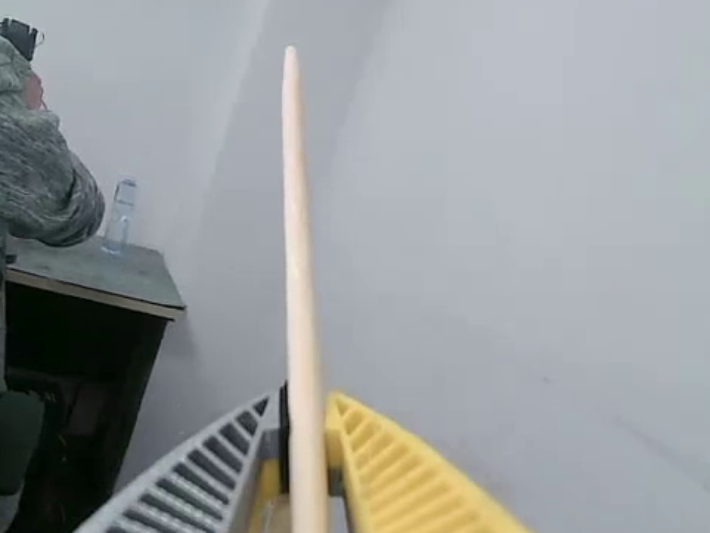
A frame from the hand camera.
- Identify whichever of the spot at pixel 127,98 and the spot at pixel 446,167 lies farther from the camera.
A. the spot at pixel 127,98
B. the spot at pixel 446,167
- A
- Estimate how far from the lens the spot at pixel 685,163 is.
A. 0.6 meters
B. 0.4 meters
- A
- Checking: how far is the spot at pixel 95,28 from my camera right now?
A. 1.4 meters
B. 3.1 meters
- A
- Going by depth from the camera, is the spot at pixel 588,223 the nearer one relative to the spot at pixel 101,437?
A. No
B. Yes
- B
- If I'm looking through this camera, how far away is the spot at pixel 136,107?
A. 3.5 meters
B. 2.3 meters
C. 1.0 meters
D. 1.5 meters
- D
